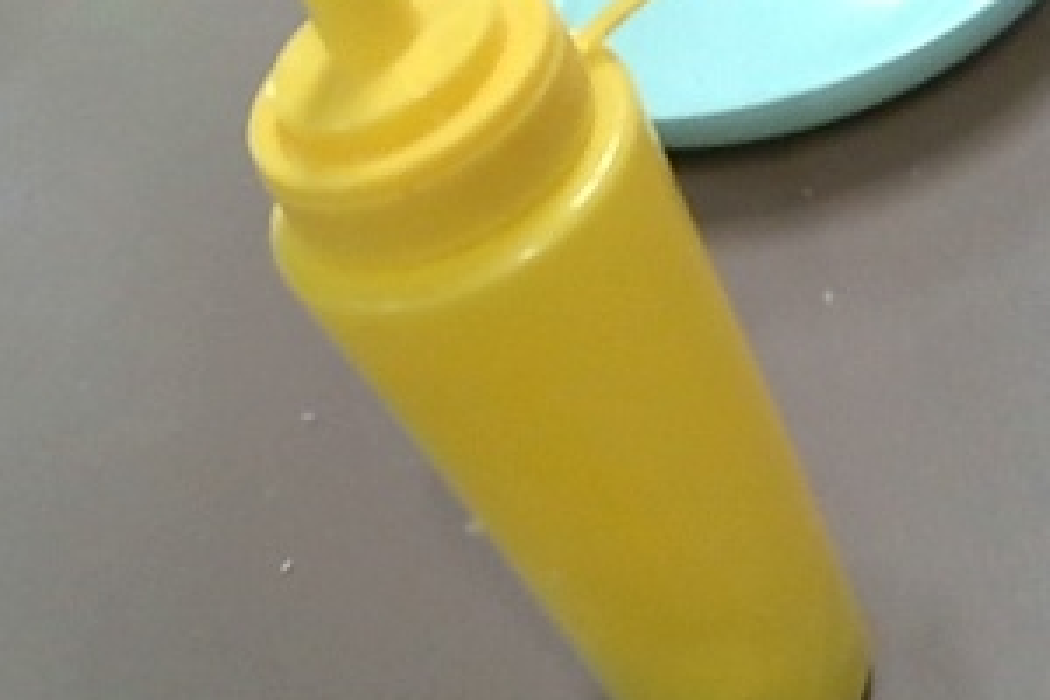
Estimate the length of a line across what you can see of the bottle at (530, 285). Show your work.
Physical span ≈ 4.4 cm
Opposite edges: (354, 365), (689, 214)
Span in the image = sqrt((689 - 354)^2 + (365 - 214)^2) = 367 px
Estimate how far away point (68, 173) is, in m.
0.49
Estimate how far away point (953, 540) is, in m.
0.26
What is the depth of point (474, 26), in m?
0.14
